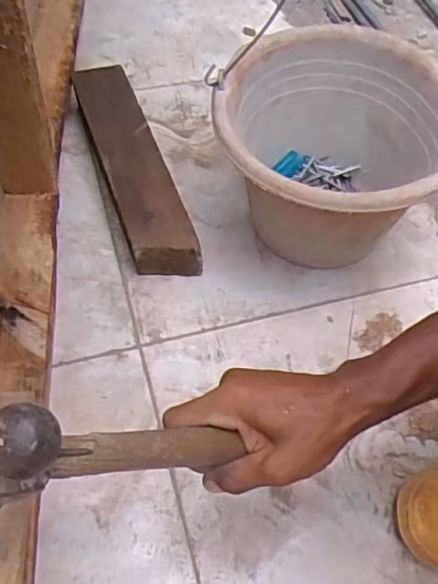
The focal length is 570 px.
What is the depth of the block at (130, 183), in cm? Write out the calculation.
Opposite edges: (102, 66), (176, 275)
Physical size ≈ 25.8 cm
Size in pixels = √((176 - 102)² + (275 - 66)²) = 222 px
Distance from the camera = focal length × physical size / size in pixels = 570 × 25.8 / 222 = 66.2 cm
